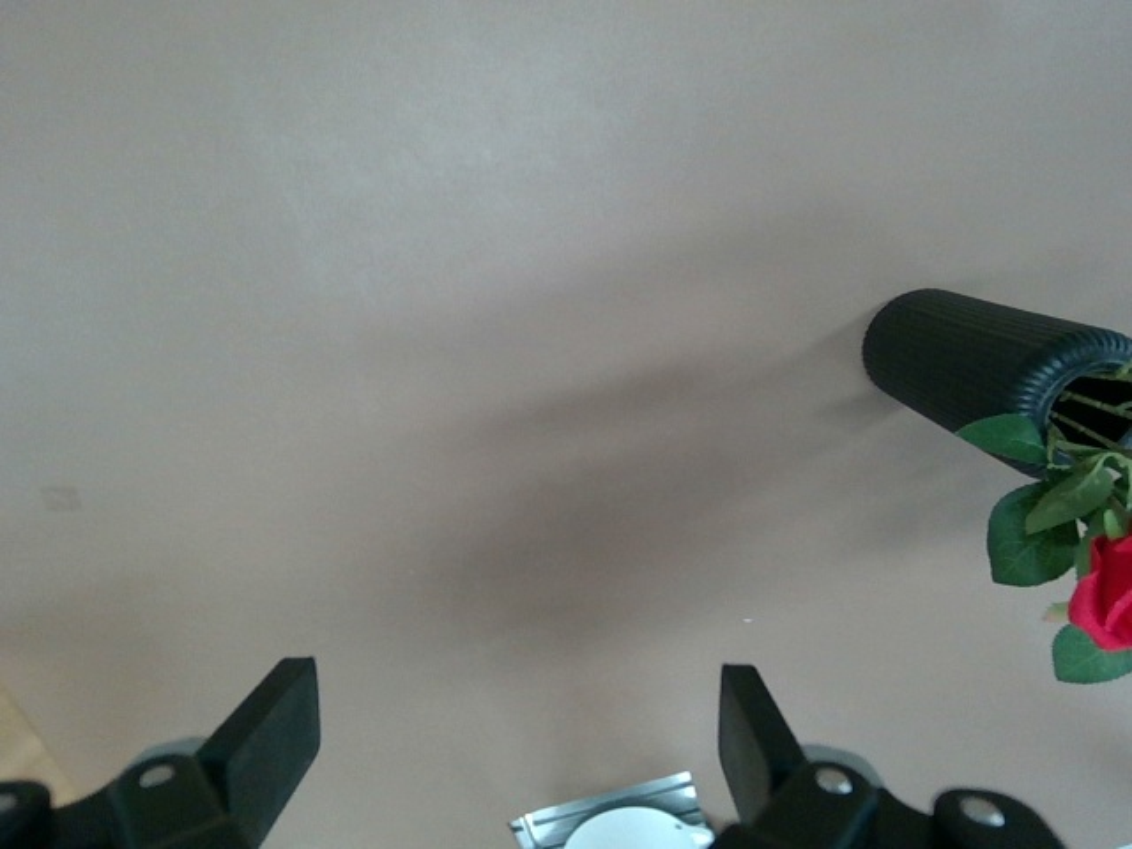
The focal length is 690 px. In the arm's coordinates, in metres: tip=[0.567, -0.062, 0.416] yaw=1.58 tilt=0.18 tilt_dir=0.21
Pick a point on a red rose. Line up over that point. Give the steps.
Red rose: at (1102, 596)
Spot straight below the gripper: (533, 352)
Gap right in the picture ≈ 0.259 m
Gap up in the picture ≈ -0.061 m
Picture right, in the arm's axes = (cos(yaw), sin(yaw)) = (cos(1.58), sin(1.58)) = (-0.009, 1.000)
Picture up, in the arm's axes = (-sin(yaw), cos(yaw)) = (-1.000, -0.009)
Move = gap right · picture right + gap up · picture up = 0.259 · (-0.009, 1.000) + (-0.061) · (-1.000, -0.009) = (0.059, 0.260) m
Goal = tip + move = (0.567, -0.062) + (0.059, 0.260) = (0.626, 0.198) m
Distance to move = √(0.059² + 0.260²) = 0.267 m
Lined up before the move (within 0.02 m)? 0.267 ≥ 0.02, so no
